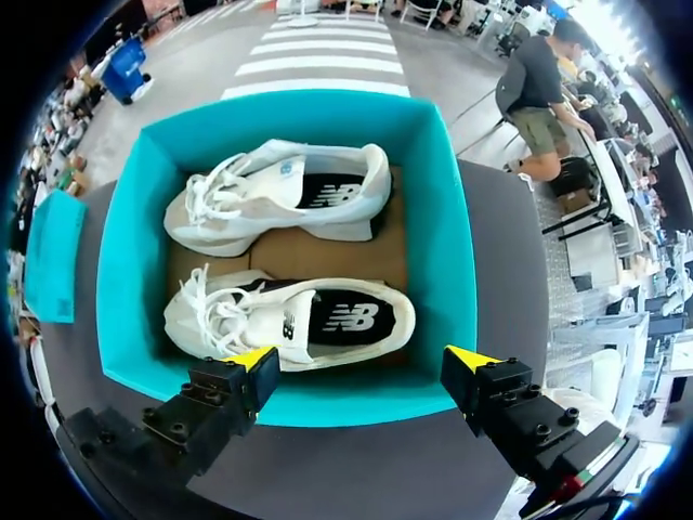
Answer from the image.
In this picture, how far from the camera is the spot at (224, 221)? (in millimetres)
197
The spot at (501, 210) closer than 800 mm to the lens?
Yep.
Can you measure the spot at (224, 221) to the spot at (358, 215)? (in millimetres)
138
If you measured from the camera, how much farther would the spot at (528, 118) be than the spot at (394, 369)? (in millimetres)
516
